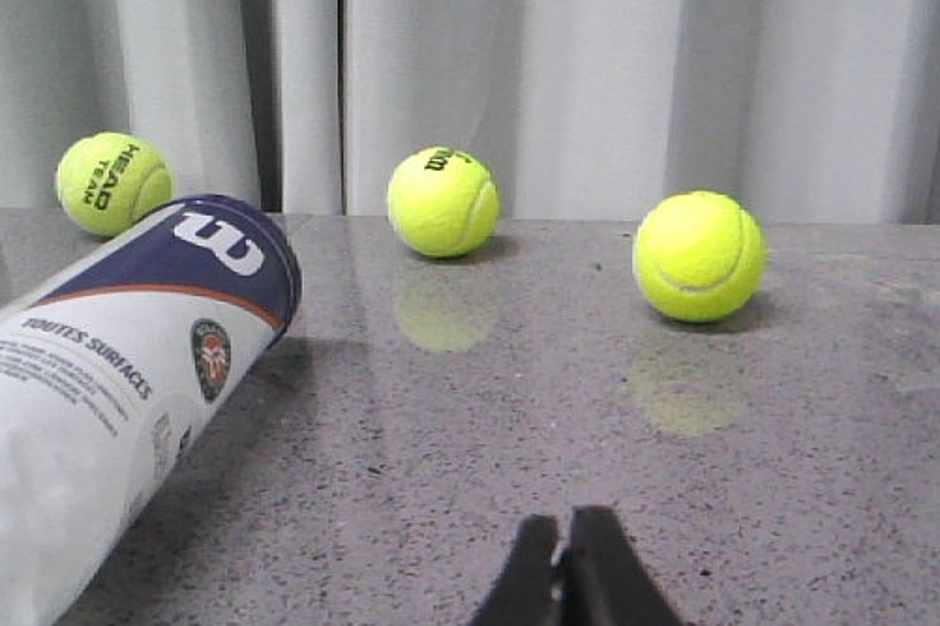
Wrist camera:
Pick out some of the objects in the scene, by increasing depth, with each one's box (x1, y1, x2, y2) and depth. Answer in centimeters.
yellow tennis ball: [632, 191, 766, 322]; 44.2 cm
yellow tennis ball: [387, 146, 499, 259]; 54.0 cm
yellow tennis ball: [54, 131, 173, 236]; 56.3 cm

